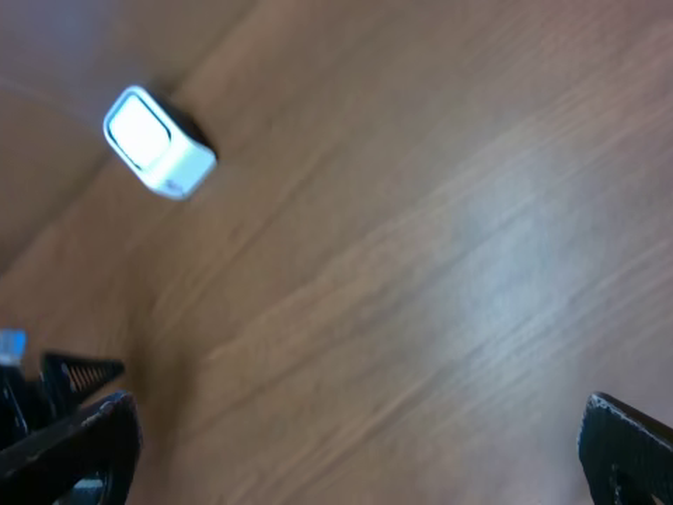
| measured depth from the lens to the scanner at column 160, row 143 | 59.4 cm |
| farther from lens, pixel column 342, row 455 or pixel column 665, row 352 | Pixel column 342, row 455 |
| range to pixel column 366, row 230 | 51.5 cm |
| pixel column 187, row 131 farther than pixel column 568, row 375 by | 20.1 cm |
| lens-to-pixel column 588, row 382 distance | 39.5 cm |
